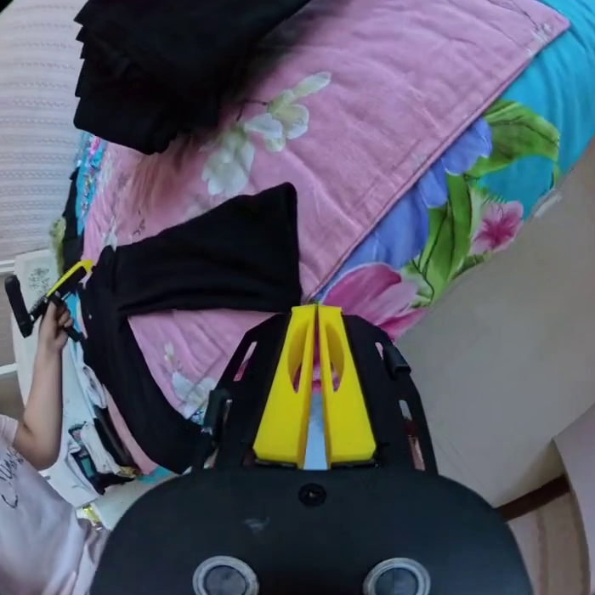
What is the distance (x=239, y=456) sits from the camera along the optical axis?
0.182 ft

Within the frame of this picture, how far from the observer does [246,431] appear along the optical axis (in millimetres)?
62

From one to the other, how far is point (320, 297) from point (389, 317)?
74 mm

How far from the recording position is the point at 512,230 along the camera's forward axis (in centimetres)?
16.7

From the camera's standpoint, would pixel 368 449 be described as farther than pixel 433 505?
Yes

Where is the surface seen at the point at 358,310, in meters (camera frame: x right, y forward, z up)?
(0.056, 0.215, -0.012)

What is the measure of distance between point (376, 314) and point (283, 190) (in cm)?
14.4

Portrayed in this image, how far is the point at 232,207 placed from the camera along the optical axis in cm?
24.7

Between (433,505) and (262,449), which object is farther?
(262,449)

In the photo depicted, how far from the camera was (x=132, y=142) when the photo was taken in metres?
0.207

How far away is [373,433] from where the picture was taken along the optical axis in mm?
59

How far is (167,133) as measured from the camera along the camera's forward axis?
0.694ft

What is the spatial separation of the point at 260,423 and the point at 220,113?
0.340m

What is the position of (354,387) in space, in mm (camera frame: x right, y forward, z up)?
(18, 74, -29)

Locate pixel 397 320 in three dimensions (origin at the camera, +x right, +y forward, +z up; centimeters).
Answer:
(10.0, 22.5, -2.3)

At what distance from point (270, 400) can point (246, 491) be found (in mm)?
31

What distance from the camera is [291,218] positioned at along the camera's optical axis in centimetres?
20.9

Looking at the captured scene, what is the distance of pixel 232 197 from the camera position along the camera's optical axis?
0.808 feet

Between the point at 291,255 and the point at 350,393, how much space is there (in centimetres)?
16.0

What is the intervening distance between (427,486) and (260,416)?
0.165 ft
